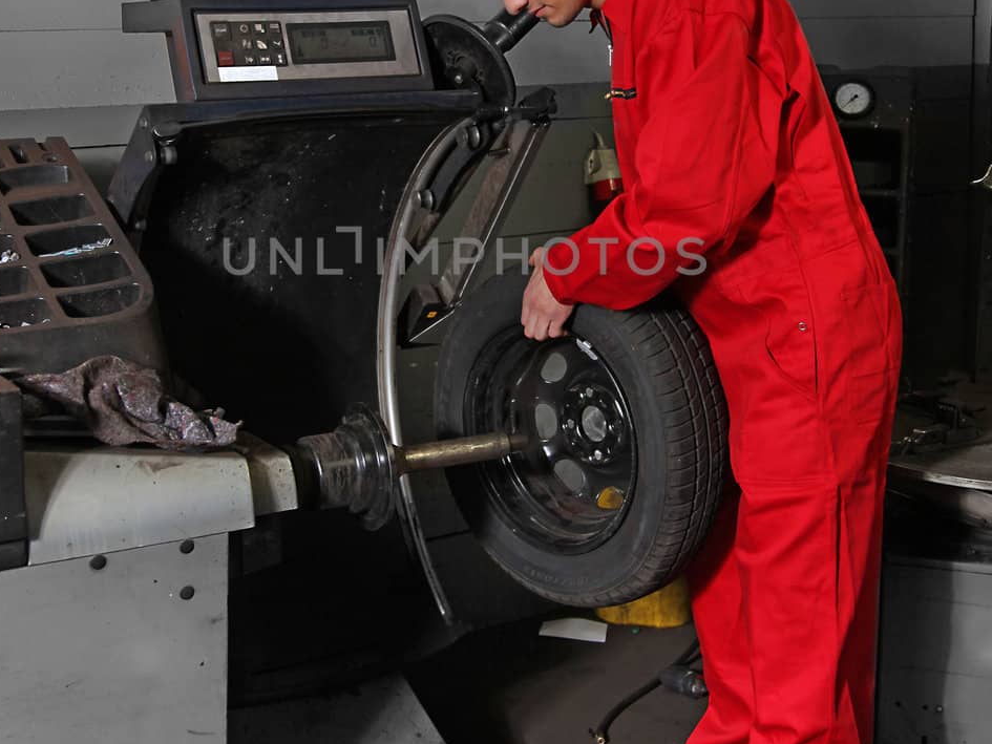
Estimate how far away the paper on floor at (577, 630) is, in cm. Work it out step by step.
Edge pixels: (540, 626), (607, 633)
True size ~ 14.4 cm
Size in pixels = sqrt((607 - 540)**2 + (633 - 626)**2) = 67 px
Focal length ~ 1380 px
Depth = focal length * true size / size in pixels = 1380 * 14.4 / 67 = 296.6 cm
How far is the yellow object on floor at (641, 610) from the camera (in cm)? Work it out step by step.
Edge pixels: (599, 619), (687, 587)
True size ~ 20.0 cm
Size in pixels = sqrt((687 - 599)**2 + (619 - 587)**2) = 94 px
Depth = focal length * true size / size in pixels = 1380 * 20.0 / 94 = 293.6 cm
